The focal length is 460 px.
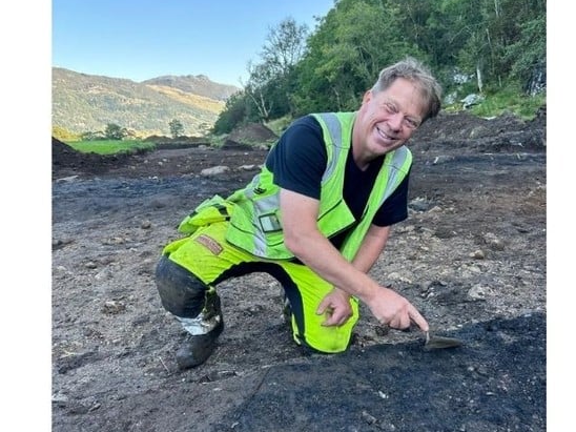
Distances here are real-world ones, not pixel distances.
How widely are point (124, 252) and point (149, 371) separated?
1369 mm

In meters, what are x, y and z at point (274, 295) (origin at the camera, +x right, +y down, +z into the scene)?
(-0.06, 0.35, 2.02)

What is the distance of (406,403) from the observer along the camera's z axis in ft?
3.60

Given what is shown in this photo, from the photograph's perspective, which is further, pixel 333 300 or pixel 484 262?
pixel 484 262

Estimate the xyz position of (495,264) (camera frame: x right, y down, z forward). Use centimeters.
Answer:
(96, 22, 214)

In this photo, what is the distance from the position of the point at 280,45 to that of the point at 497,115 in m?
2.11

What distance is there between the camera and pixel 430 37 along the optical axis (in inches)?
103

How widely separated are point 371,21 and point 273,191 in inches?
113

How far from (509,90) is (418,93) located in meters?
1.61

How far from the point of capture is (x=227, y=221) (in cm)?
156

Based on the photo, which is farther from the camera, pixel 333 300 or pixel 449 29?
pixel 449 29

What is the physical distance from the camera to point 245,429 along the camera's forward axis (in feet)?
3.34

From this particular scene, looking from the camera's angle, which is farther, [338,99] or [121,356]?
[338,99]

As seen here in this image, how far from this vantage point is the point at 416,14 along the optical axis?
2948 millimetres

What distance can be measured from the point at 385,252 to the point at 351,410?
151cm

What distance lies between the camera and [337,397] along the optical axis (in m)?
1.10

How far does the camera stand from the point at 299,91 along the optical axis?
6.49 metres

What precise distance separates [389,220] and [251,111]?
8.55 metres

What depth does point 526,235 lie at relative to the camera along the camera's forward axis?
8.10ft

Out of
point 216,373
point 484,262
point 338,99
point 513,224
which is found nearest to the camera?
point 216,373

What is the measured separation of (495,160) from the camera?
15.9ft

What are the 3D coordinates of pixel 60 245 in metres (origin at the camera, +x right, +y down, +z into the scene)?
(-1.44, 0.19, 2.88)

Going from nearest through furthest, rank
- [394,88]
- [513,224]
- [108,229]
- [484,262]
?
1. [394,88]
2. [484,262]
3. [513,224]
4. [108,229]
